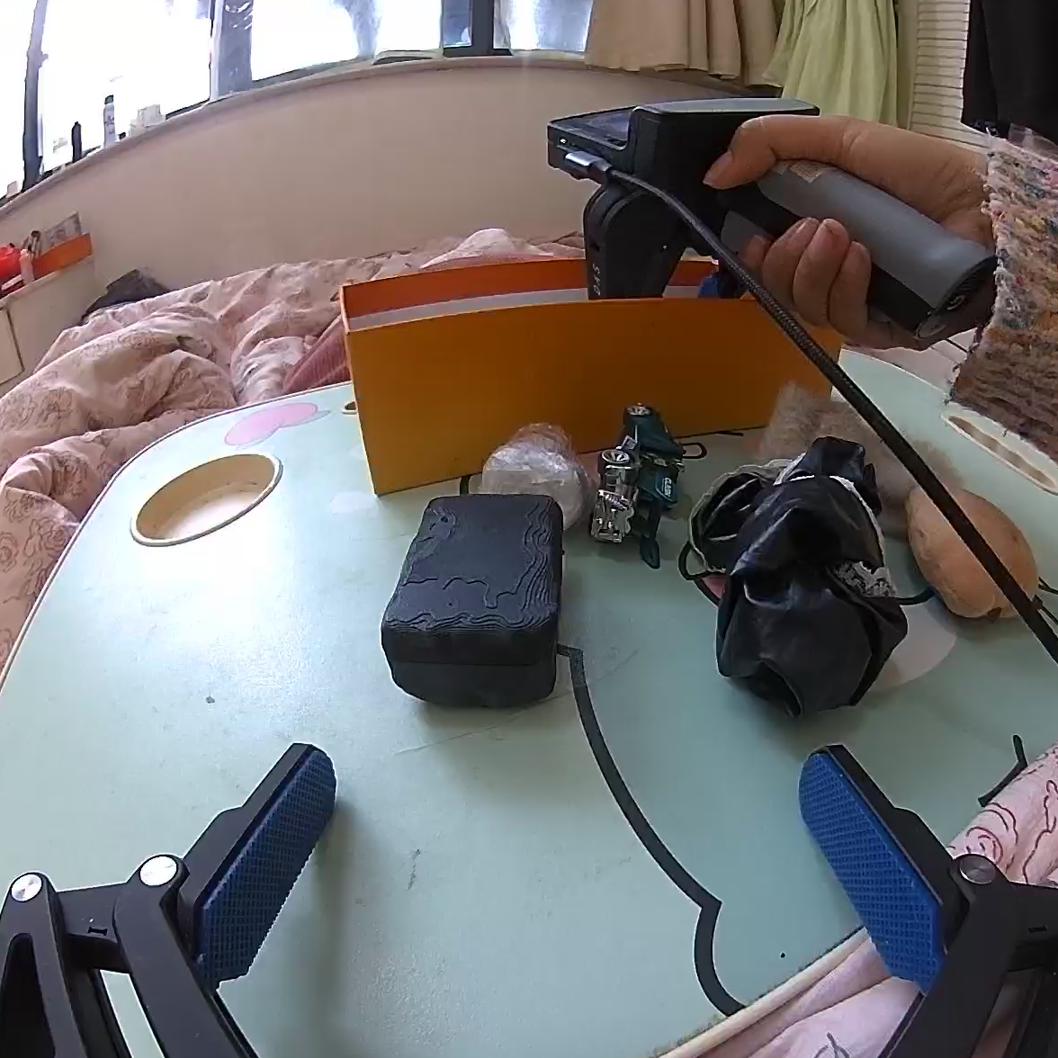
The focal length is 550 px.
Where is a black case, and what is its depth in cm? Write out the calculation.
Position in the image: (477, 603)
Edges: (392, 597), (561, 603)
Size in pixels = √((561 - 392)² + (603 - 597)²) = 169 px
True size ≈ 4.0 cm
Depth = focal length × true size / size in pixels = 550 × 4.0 / 169 = 13.0 cm
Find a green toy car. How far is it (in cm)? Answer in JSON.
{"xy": [641, 486], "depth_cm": 16.7}
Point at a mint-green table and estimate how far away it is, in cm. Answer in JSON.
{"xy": [477, 844], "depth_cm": 11.3}
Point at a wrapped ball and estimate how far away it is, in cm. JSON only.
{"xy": [535, 470], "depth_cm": 17.7}
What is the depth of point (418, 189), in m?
1.00
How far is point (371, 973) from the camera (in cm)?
8.8
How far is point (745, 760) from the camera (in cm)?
13.0
